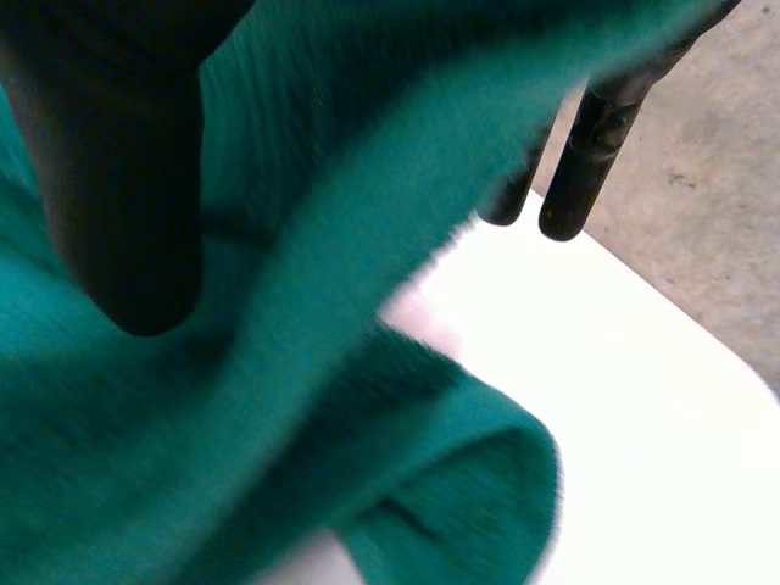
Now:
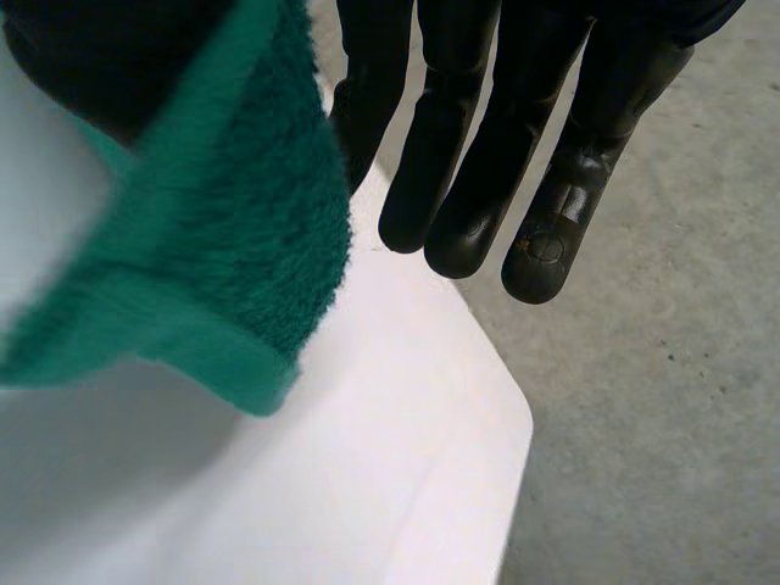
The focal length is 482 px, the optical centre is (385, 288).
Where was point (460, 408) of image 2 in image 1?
[702, 391]
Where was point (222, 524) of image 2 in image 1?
out of view
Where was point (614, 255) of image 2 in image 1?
out of view
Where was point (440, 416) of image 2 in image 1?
[692, 406]
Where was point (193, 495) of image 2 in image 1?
out of view
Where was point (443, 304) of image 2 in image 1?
[607, 270]
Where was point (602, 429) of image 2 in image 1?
out of view
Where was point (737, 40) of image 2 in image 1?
out of view
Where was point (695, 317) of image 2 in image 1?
out of view
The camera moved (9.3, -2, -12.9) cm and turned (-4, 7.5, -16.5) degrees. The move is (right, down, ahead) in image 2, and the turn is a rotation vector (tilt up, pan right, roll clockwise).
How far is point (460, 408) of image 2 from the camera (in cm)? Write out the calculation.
Same point in image 1: (702, 391)
Lens distortion: small
Without the rotation = (702, 391) rotated by (4, -7.5, 16.5) degrees = (582, 421)
Parallax in x = 582 - 460 = 122 px
Pixels from centre = 582 - 385 = 197 px
Depth = (focal length · move right - pixels from centre · move ahead) / parallax = (482 · 9.3 - 197 · (-12.9)) / 122 = (4482.6 - (-2541.3)) / 122 = 7023.9 / 122 = 57.6 cm
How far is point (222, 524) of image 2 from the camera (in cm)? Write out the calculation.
Same point in image 1: out of view, so can't triangulate
Depth by eye ≈ 29.8 cm
